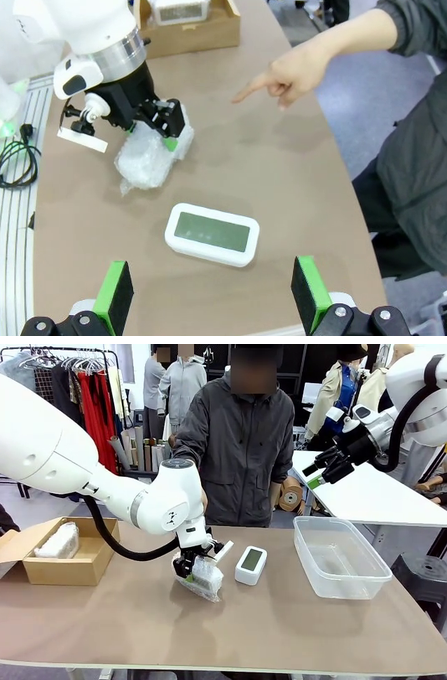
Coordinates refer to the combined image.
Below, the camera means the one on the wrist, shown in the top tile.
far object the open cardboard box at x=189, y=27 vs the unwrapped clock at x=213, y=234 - the open cardboard box
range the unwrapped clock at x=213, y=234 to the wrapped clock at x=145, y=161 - 6.0 inches
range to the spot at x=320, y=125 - 23.6 inches
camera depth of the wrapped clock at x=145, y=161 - 18.2 inches
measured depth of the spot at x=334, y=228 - 19.4 inches
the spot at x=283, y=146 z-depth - 22.5 inches
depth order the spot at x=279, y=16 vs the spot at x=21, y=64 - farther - the spot at x=279, y=16
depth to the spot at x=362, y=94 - 75.3 inches
